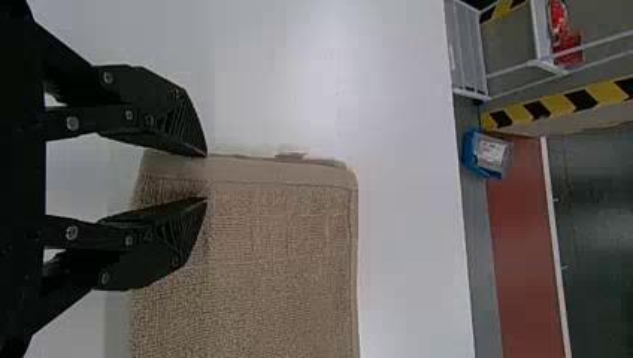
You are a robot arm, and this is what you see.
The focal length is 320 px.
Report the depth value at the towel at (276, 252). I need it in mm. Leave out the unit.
243
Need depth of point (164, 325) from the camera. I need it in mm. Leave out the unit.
203
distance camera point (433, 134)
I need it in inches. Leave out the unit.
14.0
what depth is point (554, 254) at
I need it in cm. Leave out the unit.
238.4
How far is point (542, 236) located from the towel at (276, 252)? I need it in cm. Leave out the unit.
265.6
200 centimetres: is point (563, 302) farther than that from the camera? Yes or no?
yes
